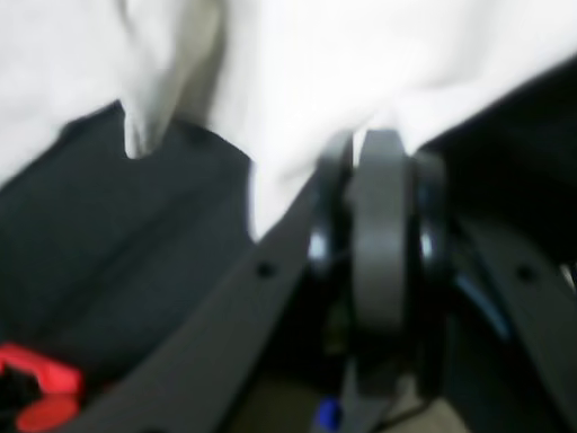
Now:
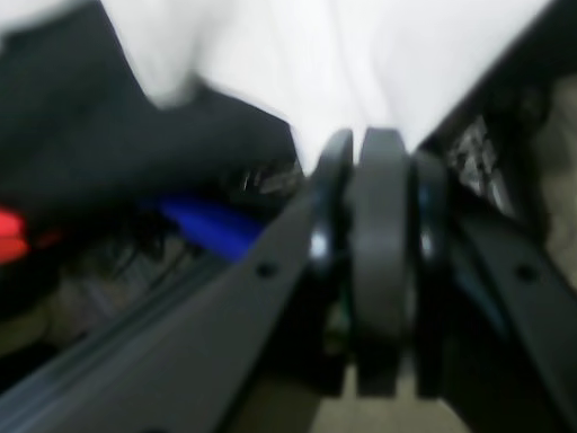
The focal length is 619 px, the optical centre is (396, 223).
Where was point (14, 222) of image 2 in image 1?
[73, 378]
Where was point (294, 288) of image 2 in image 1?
on the gripper
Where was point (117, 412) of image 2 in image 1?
on the gripper
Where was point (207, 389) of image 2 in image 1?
on the gripper
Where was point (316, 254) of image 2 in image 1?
on the gripper
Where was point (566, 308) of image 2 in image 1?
on the gripper
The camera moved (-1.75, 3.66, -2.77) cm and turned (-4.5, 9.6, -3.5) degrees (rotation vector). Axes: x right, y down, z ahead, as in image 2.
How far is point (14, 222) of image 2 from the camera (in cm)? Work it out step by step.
Same point in image 1: (73, 378)
Lens distortion: small
Corrected for the turn = (73, 378) rotated by (4.5, -9.6, 3.5) degrees = (-75, 316)
Parallax in y = 316 - 222 = 94 px
Pixels from centre = 316 - 223 = 93 px
Depth = (focal length * move down - pixels from centre * move ahead) / parallax = (619 * 3.66 - 93 * (-2.77)) / 94 = (2265.54 - (-257.61)) / 94 = 2523.15 / 94 = 26.8 cm
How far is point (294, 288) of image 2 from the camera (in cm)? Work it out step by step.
Same point in image 1: it moves with the camera, so can't triangulate
Depth ≈ 8.1 cm
